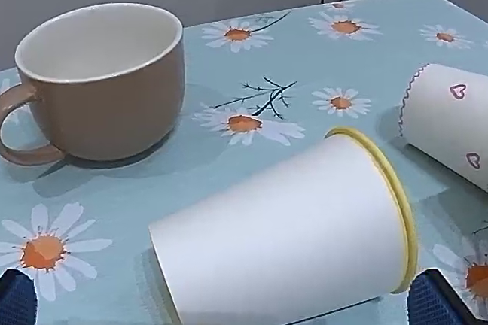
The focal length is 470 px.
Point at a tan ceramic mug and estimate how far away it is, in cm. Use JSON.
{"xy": [126, 100], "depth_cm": 23.6}
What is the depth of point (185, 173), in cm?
26.8
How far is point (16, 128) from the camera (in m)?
0.30
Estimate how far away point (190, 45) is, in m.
0.39
